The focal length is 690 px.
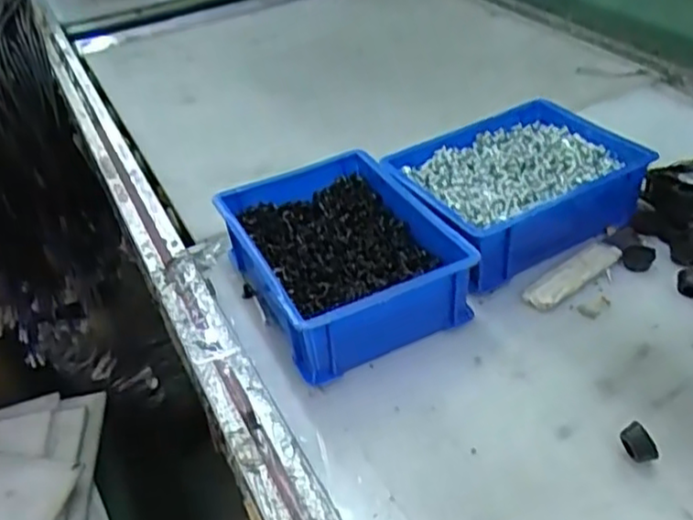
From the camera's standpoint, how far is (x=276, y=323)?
546 millimetres

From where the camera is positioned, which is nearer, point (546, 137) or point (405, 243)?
point (405, 243)

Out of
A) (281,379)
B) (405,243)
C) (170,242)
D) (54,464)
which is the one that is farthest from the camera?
(54,464)

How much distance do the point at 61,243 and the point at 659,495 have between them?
995 mm

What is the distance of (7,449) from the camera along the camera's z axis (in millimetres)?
1126

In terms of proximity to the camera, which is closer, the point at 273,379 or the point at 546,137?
the point at 273,379

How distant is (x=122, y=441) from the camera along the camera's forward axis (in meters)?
1.340

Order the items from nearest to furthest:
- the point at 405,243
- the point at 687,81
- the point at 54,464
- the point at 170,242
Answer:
the point at 405,243
the point at 170,242
the point at 687,81
the point at 54,464

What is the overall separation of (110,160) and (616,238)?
507 millimetres

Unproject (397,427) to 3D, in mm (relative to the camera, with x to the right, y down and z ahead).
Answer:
(35, 114, 467)

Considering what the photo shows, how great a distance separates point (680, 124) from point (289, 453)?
0.566 m

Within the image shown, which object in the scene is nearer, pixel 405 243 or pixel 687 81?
pixel 405 243

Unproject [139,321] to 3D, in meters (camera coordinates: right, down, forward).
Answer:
(-0.417, 0.124, 1.383)

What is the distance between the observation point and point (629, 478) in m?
0.420

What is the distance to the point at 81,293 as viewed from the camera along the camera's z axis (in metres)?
1.275

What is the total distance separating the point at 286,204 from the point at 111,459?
933 millimetres

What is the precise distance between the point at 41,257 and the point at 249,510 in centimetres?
89.5

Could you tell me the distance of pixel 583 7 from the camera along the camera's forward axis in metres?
1.018

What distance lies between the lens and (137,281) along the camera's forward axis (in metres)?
1.286

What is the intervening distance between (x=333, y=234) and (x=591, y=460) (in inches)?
10.66

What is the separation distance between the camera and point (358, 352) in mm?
496

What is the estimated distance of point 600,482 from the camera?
0.419 metres

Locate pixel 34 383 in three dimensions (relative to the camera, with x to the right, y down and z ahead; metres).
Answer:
(-0.591, 0.233, 1.301)
